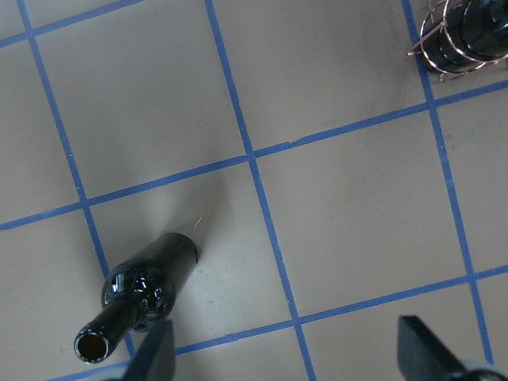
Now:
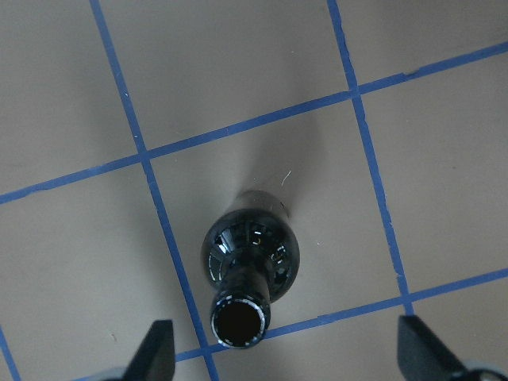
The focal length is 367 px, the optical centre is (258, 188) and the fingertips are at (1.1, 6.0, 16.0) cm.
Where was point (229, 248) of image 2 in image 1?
[119, 289]
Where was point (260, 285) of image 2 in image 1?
[118, 321]
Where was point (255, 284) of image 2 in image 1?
[116, 319]
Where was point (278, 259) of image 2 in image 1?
[156, 296]
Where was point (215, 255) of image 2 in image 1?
[108, 293]
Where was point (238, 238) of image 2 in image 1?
[127, 281]
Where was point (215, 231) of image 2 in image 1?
[115, 272]
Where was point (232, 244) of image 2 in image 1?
[122, 285]
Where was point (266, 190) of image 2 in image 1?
[181, 232]
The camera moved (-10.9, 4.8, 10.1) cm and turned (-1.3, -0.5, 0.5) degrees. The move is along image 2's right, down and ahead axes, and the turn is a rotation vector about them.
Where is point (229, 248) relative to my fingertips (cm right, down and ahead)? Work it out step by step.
In image 1: (119, 289)
Lens distortion: small
Corrected for the turn = (119, 289) rotated by (1.3, 0.5, -0.5) degrees = (124, 281)
Disparity in x = 124 - 229 = -105 px
Pixels from centre = 124 - 258 = -134 px
Depth = (focal length * move right - pixels from centre * move ahead) / disparity = (367 * (-10.9) - (-134) * 10.1) / (-105) = (-4000.3 - (-1353.4)) / (-105) = -2646.9 / (-105) = 25.2 cm
Right of the camera = (x - centre x) * depth / focal length = (229 - 258) * 25.2 / 367 = -2.0 cm
Down from the camera = (y - centre y) * depth / focal length = (248 - 188) * 25.2 / 367 = 4.1 cm
Offset = (right, down, depth) - fingertips = (-2.0, 4.1, 25.2) - (1.1, 6.0, 16.0) = (-3.1, -1.9, 9.2) cm
Would closing now pinch that exact spot? no
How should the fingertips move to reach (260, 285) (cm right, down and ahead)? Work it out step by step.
In image 1: (118, 321)
Lens distortion: small
Corrected for the turn = (118, 321) rotated by (1.3, 0.5, -0.5) degrees = (124, 312)
Disparity in x = 124 - 260 = -136 px
Pixels from centre = 124 - 258 = -134 px
Depth = (focal length * move right - pixels from centre * move ahead) / disparity = (367 * (-10.9) - (-134) * 10.1) / (-136) = (-4000.3 - (-1353.4)) / (-136) = -2646.9 / (-136) = 19.5 cm
Right of the camera = (x - centre x) * depth / focal length = (260 - 258) * 19.5 / 367 = 0.1 cm
Down from the camera = (y - centre y) * depth / focal length = (285 - 188) * 19.5 / 367 = 5.2 cm
Offset = (right, down, depth) - fingertips = (0.1, 5.2, 19.5) - (1.1, 6.0, 16.0) = (-1.0, -0.8, 3.5) cm
Would closing now pinch that exact spot? no
